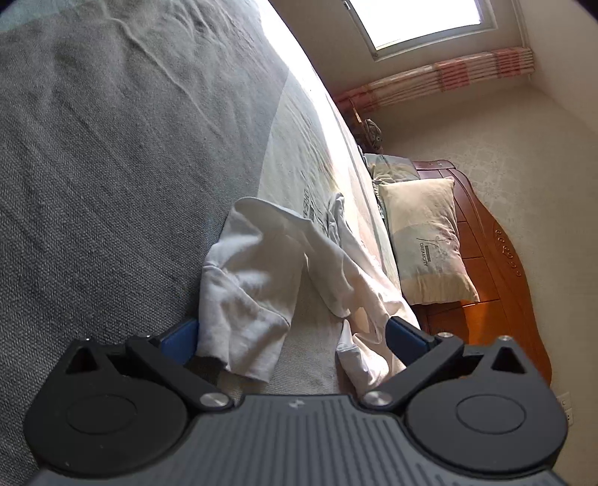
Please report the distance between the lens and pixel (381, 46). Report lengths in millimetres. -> 1935 millimetres
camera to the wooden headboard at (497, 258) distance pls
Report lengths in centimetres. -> 120.7 centimetres
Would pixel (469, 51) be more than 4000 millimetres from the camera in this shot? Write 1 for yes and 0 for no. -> 0
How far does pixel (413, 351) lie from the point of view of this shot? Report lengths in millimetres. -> 102 millimetres
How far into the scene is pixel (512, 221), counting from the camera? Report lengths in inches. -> 52.5 inches
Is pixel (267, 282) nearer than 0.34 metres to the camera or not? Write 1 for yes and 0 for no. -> 1
